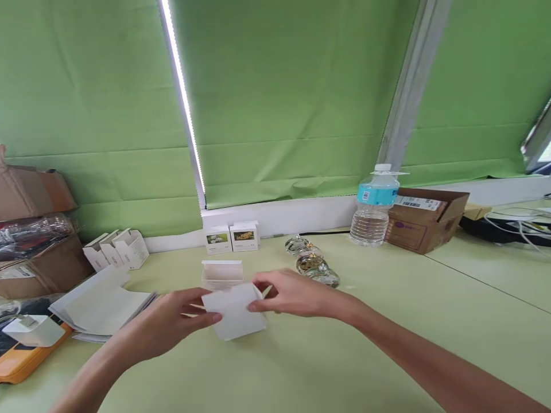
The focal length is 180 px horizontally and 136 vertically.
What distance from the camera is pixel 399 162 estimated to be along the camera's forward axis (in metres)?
0.777

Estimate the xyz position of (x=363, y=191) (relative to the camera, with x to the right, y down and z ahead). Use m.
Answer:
(0.229, -0.055, 0.544)

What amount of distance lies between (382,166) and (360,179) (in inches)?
11.70

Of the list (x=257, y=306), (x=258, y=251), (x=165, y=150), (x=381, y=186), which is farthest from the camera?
(x=258, y=251)

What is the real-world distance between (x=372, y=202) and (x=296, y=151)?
32.4cm

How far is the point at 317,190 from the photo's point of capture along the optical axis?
0.773m

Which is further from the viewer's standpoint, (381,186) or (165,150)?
(381,186)

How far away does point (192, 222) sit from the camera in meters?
0.529

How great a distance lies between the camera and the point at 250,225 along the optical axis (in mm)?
555

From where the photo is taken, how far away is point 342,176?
30.90 inches

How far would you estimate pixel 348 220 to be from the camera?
0.742 metres

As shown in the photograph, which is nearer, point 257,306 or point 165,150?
point 257,306

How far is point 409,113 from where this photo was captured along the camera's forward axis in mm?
673

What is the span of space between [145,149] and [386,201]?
0.674 metres

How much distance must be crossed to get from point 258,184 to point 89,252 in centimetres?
57.0

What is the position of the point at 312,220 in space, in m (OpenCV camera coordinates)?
(0.124, 0.066, 0.689)

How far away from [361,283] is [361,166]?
560mm

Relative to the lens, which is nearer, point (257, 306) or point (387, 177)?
point (257, 306)

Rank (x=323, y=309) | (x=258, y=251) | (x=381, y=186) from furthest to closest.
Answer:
(x=258, y=251), (x=381, y=186), (x=323, y=309)

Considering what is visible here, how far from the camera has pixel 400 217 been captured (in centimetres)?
59.8

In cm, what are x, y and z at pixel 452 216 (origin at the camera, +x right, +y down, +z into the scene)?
(44.3, 3.1, 56.9)

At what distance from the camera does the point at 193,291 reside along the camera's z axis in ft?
0.813

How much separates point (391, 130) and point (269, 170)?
44.9 cm
